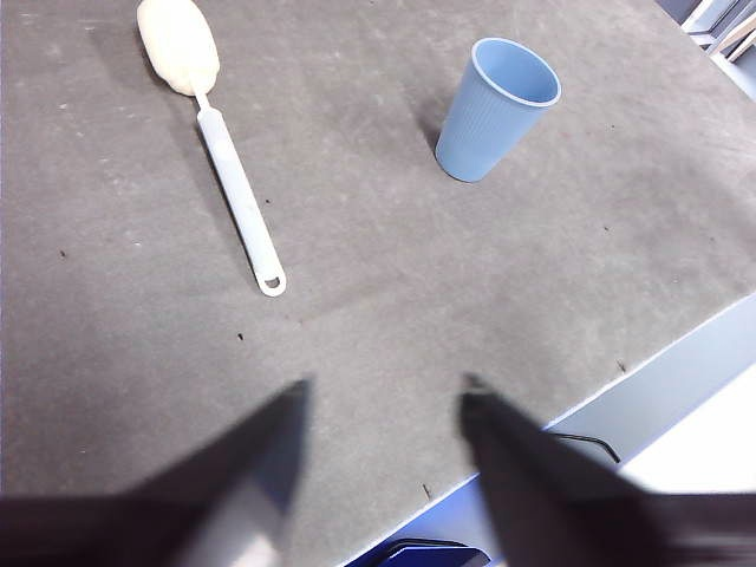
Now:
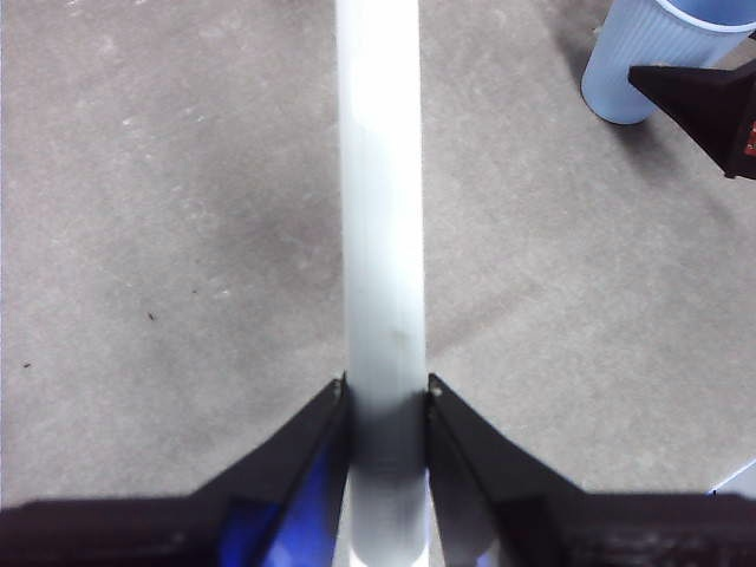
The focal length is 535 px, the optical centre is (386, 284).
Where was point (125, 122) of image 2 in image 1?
[62, 106]
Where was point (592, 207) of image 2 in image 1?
[443, 228]
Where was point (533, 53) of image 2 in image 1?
[402, 126]
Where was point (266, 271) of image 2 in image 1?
[178, 233]
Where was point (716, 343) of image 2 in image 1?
[531, 329]
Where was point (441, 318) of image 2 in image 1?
[328, 288]
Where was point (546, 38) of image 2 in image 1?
[411, 119]
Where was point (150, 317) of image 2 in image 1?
[63, 254]
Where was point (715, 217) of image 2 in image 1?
[527, 248]
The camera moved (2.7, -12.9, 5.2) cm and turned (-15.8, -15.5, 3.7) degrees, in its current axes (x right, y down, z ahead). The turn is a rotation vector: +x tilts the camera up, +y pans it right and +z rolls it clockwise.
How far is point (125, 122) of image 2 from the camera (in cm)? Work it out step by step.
In image 1: (62, 106)
Lens distortion: small
Without the rotation = (62, 106) rotated by (15.8, 15.5, -3.7) degrees = (194, -25)
Parallax in y = -25 - 122 = -147 px
Pixels from centre = -25 - 284 = -309 px
Depth = (focal length · move down - pixels from centre · move ahead) / parallax = (535 · (-12.9) - (-309) · 5.2) / (-147) = (-6901.5 - (-1606.8)) / (-147) = -5294.7 / (-147) = 36.0 cm
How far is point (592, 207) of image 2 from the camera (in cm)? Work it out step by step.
In image 1: (443, 228)
Lens distortion: small
Without the rotation = (443, 228) rotated by (15.8, 15.5, -3.7) degrees = (599, 50)
Parallax in y = 50 - 207 = -157 px
Pixels from centre = 50 - 284 = -234 px
Depth = (focal length · move down - pixels from centre · move ahead) / parallax = (535 · (-12.9) - (-234) · 5.2) / (-157) = (-6901.5 - (-1216.8)) / (-157) = -5684.7 / (-157) = 36.2 cm
